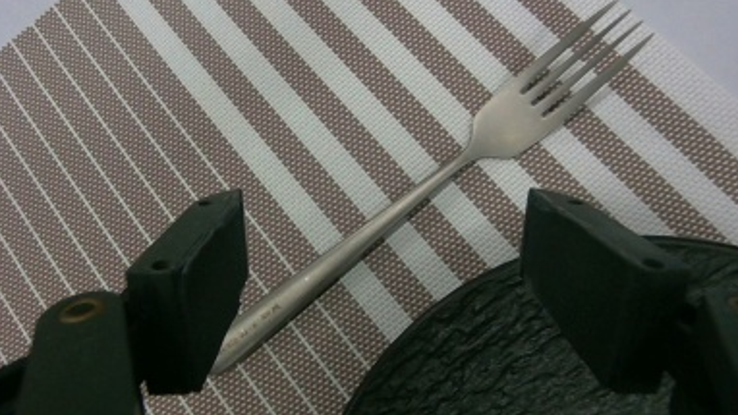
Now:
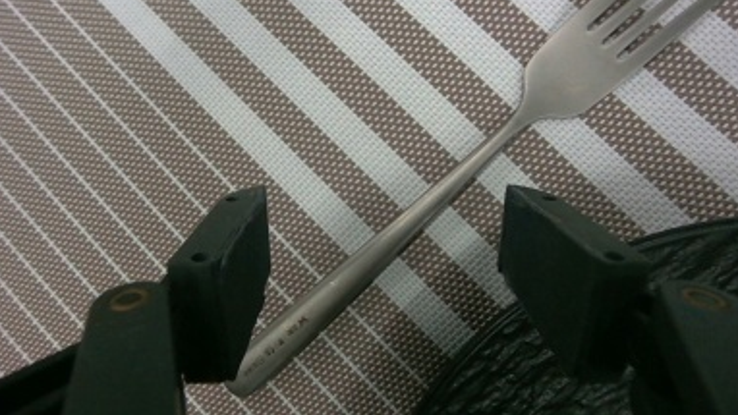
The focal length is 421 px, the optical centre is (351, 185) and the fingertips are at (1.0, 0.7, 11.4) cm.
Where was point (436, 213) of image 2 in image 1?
[396, 226]
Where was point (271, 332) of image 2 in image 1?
[247, 318]
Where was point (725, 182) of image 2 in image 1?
[624, 220]
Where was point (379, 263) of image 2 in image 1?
[345, 264]
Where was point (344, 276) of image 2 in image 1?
[315, 273]
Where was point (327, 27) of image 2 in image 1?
[323, 73]
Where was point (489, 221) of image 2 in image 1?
[439, 236]
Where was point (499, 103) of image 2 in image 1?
[452, 142]
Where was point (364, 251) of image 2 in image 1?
[333, 253]
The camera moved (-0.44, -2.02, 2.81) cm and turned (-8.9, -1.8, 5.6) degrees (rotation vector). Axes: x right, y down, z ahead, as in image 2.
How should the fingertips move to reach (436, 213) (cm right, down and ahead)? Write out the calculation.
Match in image 1: (396, 226)
Lens distortion: small
With the camera's turn undone = (396, 226) rotated by (8.9, 1.8, -5.6) degrees = (410, 155)
Shift in y = 155 − 213 = -58 px
Pixels from centre = 155 − 185 = -30 px
Depth = (focal length × move down − pixels from centre × move ahead) / shift = (421 × (-2.02) − (-30) × 2.81) / (-58) = (-850.42 − (-84.3)) / (-58) = -766.12 / (-58) = 13.2 cm
Right of the camera = (x − centre x) × depth / focal length = (436 − 351) × 13.2 / 421 = 2.7 cm
Down from the camera = (y − centre y) × depth / focal length = (213 − 185) × 13.2 / 421 = 0.9 cm
From the fingertips = (right, down, depth) − fingertips = (2.7, 0.9, 13.2) − (1.0, 0.7, 11.4) = (1.7, 0.2, 1.8) cm
Is that point where the fingertips would close? no
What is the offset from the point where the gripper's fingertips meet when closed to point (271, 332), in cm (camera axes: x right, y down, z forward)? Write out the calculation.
Match in image 1: (247, 318)
Lens distortion: small
With the camera's turn undone = (247, 318) rotated by (8.9, 1.8, -5.6) degrees = (274, 257)
Shift in y = 257 − 332 = -75 px
Pixels from centre = 257 − 185 = 72 px
Depth = (focal length × move down − pixels from centre × move ahead) / shift = (421 × (-2.02) − 72 × 2.81) / (-75) = (-850.42 − 202.32) / (-75) = -1052.74 / (-75) = 14.0 cm
Right of the camera = (x − centre x) × depth / focal length = (271 − 351) × 14.0 / 421 = -2.7 cm
Down from the camera = (y − centre y) × depth / focal length = (332 − 185) × 14.0 / 421 = 4.9 cm
From the fingertips = (right, down, depth) − fingertips = (-2.7, 4.9, 14.0) − (1.0, 0.7, 11.4) = (-3.7, 4.2, 2.6) cm
Is that point where the fingertips would close? no
